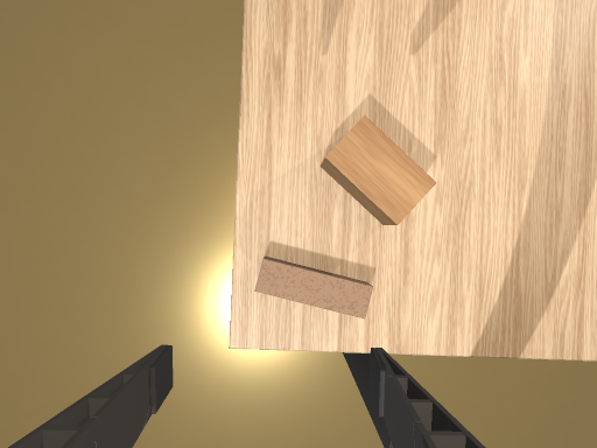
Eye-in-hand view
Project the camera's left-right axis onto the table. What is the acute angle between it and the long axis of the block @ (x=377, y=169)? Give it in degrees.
43

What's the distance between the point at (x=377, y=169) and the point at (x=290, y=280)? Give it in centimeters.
17.5

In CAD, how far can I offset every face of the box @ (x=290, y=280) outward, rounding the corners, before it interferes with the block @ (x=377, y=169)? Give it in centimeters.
8.2

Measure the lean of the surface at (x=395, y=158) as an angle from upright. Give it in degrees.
90

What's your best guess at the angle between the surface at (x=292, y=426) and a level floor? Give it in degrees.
0

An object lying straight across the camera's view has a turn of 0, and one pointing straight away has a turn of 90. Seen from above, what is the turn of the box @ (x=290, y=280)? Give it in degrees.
14

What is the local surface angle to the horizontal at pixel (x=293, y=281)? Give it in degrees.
0

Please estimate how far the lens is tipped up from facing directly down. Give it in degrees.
2

